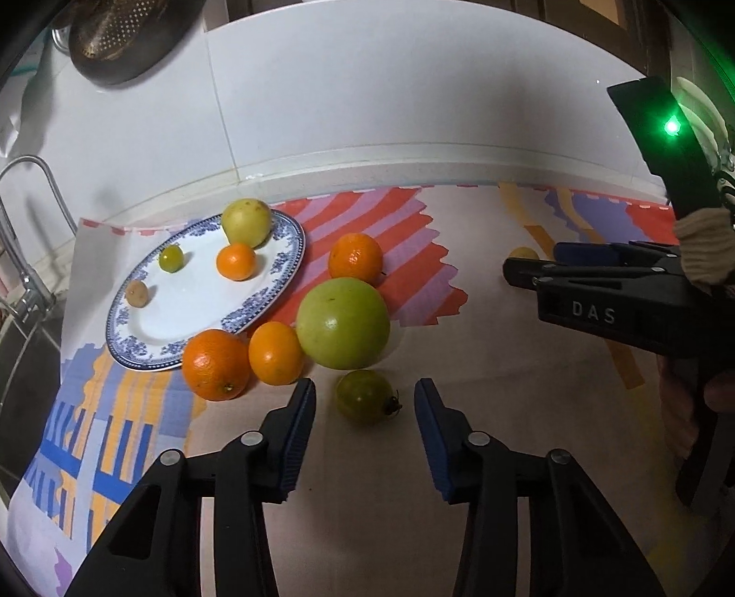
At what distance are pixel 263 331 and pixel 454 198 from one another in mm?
246

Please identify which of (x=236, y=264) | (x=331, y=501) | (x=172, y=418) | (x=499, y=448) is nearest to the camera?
(x=499, y=448)

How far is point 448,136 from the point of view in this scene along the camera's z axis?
0.279m

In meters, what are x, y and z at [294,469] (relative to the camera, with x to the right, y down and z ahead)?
(-0.020, 0.047, 0.066)

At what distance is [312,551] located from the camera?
0.087 meters

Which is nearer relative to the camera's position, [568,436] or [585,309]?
[585,309]

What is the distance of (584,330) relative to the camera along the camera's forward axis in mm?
87

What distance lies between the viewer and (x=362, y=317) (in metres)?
0.134

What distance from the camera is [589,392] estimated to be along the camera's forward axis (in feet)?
0.420

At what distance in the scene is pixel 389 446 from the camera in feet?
0.410

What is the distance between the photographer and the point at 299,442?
0.249 feet

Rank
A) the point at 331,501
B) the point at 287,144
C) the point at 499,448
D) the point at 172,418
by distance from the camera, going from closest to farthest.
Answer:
1. the point at 499,448
2. the point at 331,501
3. the point at 172,418
4. the point at 287,144

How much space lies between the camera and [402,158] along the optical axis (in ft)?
0.966

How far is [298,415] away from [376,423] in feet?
0.209

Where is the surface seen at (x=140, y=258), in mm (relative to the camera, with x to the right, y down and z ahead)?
(-298, -58, 286)

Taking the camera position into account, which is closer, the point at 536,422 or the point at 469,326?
the point at 536,422

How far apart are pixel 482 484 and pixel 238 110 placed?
35.7cm

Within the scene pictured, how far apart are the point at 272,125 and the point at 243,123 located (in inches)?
1.33

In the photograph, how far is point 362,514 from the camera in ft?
0.331

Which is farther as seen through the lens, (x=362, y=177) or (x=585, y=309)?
(x=362, y=177)

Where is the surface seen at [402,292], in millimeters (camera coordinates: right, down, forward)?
(25, -4, 201)

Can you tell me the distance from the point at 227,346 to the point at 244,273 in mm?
96

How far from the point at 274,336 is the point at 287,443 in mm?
82
